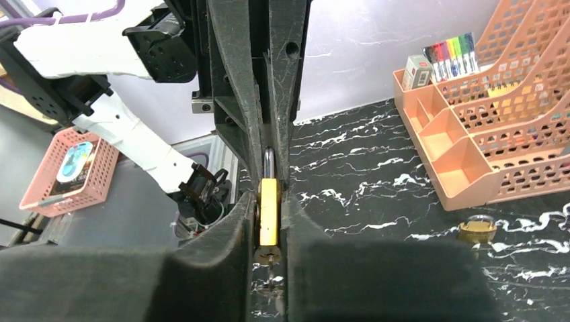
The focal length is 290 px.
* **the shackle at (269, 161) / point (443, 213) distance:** 461 mm.
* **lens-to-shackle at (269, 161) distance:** 153 mm.
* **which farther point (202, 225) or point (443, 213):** Point (202, 225).
